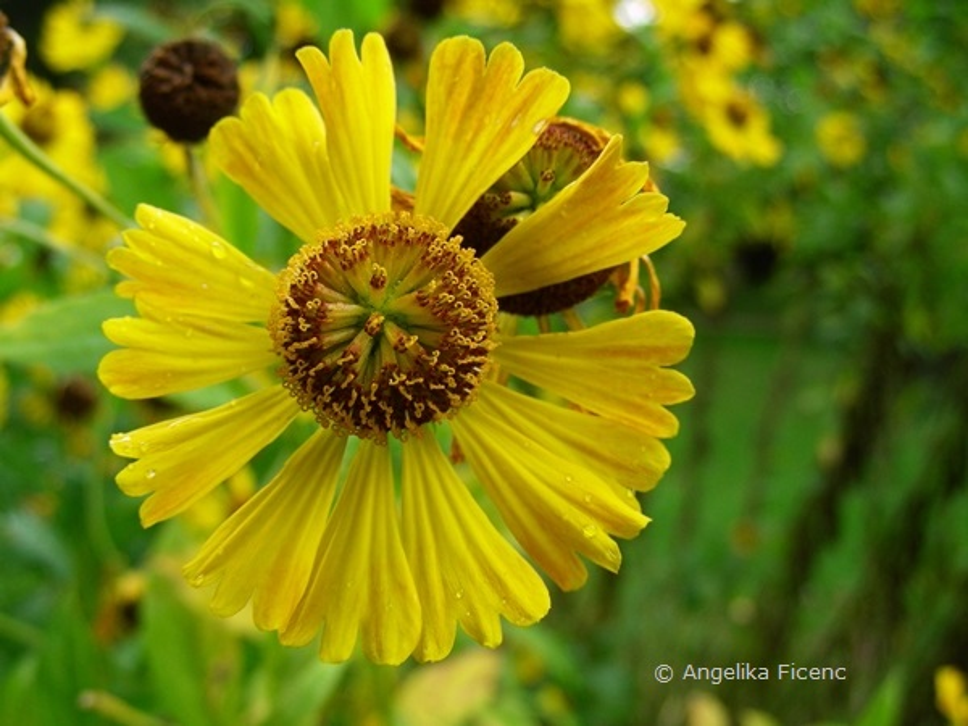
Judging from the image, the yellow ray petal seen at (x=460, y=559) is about 2 centimetres long.
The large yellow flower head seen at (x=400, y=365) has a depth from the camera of 16 centimetres.
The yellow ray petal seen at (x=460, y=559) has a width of 1 centimetre.
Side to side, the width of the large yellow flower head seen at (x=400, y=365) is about 5 centimetres.
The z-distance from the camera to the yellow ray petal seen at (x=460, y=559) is 15 centimetres.
